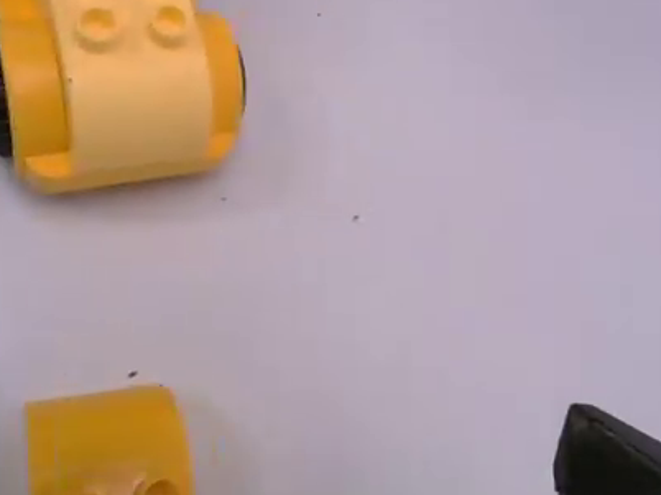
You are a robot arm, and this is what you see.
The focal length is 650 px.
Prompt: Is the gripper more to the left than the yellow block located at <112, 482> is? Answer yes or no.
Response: No

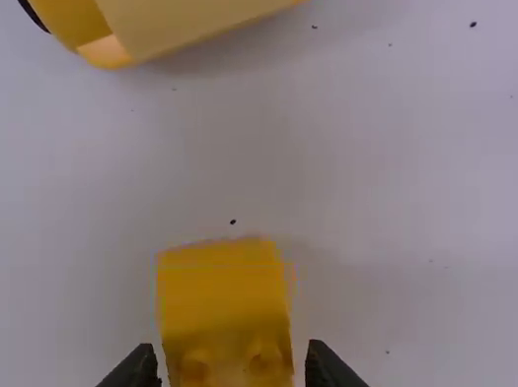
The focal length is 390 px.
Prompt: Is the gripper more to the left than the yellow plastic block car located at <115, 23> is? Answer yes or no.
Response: No

